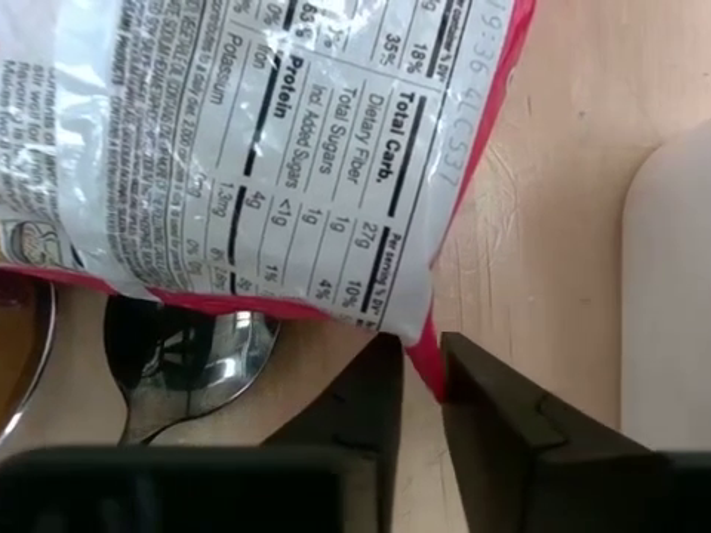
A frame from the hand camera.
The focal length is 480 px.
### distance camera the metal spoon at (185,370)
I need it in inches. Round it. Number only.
4

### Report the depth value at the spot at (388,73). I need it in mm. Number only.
71

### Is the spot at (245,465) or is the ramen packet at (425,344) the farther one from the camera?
ramen packet at (425,344)

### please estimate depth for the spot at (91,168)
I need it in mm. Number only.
75

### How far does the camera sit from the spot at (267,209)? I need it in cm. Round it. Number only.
7

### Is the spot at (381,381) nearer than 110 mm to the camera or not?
Yes.

